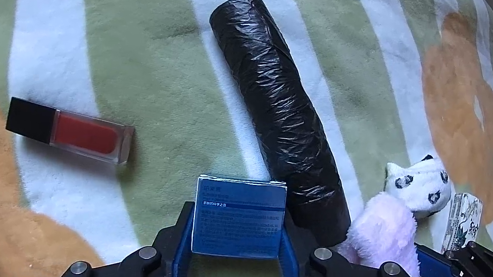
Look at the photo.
**How wide does the hand have to open to take the blue box in centimeters?**
Best guess: 3.9 centimetres.

**The black roll located at (292,139) is how far from the striped blanket located at (83,14) in centimeters?**
approx 15.4 centimetres

